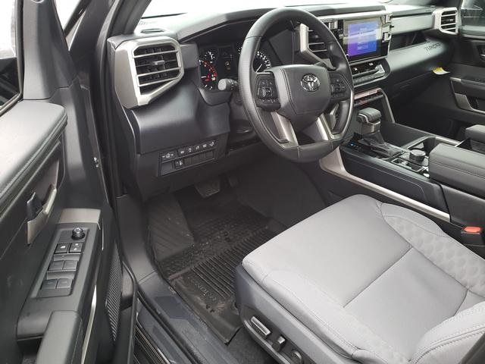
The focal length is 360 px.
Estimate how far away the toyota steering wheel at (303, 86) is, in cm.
93.2
